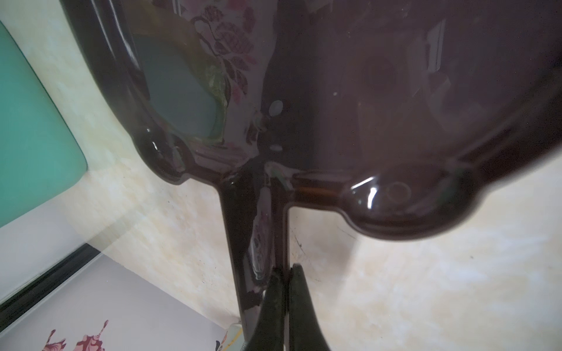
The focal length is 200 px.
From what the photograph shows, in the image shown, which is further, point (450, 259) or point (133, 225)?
point (133, 225)

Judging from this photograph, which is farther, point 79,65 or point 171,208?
point 171,208

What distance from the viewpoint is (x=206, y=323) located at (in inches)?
16.01

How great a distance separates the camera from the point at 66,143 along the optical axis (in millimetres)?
191

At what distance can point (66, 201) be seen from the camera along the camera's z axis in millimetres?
345

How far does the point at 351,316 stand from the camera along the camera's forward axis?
15.9 cm

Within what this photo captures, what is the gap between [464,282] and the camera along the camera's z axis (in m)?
0.101

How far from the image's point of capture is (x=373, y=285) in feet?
0.428

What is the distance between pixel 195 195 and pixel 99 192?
0.189m

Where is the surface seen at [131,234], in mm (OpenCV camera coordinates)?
(-226, 93, 290)

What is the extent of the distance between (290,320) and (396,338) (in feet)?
0.468

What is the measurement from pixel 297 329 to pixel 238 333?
267 mm

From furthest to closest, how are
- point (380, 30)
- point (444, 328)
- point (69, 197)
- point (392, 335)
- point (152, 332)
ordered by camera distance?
point (152, 332)
point (69, 197)
point (392, 335)
point (444, 328)
point (380, 30)

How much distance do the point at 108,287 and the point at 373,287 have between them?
591mm

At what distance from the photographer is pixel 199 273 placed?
253 mm

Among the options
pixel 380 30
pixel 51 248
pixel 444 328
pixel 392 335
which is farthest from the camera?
pixel 51 248

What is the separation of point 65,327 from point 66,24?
55.3 centimetres

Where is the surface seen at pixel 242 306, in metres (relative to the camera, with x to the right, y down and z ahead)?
(-0.022, 0.070, 0.106)

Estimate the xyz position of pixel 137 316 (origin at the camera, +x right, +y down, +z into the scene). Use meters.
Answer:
(-0.307, 0.292, 0.410)

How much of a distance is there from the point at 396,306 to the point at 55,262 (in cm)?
68.9

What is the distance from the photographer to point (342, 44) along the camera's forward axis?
0.064 metres

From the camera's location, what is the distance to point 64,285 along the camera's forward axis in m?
0.447

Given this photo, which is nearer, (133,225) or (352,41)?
(352,41)
